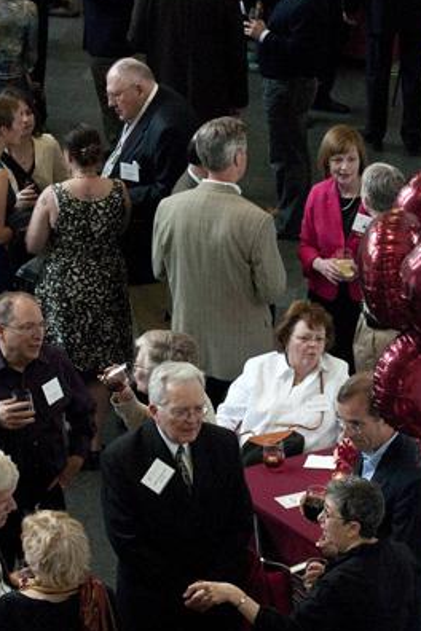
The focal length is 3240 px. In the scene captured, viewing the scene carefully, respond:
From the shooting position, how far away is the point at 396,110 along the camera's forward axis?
20.1m

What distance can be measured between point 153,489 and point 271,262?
2.66 meters

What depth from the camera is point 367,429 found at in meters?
9.79

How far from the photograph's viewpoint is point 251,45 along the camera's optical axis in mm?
21158

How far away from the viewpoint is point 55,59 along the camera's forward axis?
815 inches

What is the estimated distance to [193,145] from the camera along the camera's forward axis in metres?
12.3

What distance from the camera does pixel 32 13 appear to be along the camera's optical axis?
14.9 meters

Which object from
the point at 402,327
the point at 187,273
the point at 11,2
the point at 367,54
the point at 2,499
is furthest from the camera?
the point at 367,54

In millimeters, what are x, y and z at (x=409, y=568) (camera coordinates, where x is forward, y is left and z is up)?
(9016, -552, -703)

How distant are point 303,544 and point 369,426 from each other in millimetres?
654

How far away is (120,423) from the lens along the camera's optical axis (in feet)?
45.3

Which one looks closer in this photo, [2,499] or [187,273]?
[2,499]

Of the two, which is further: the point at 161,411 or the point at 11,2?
the point at 11,2

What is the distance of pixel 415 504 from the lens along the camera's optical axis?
955cm

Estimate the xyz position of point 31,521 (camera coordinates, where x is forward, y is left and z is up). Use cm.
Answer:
(855, 47, -54)

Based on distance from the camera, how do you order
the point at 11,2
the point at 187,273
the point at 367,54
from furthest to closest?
the point at 367,54 > the point at 11,2 > the point at 187,273

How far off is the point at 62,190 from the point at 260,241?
0.82m

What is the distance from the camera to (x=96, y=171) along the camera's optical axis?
1219 cm

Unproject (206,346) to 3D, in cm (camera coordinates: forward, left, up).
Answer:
(1221, 2, -12)

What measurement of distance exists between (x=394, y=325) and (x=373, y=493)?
52.1 inches

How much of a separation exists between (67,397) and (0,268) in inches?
80.4

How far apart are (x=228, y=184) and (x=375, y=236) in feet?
14.5
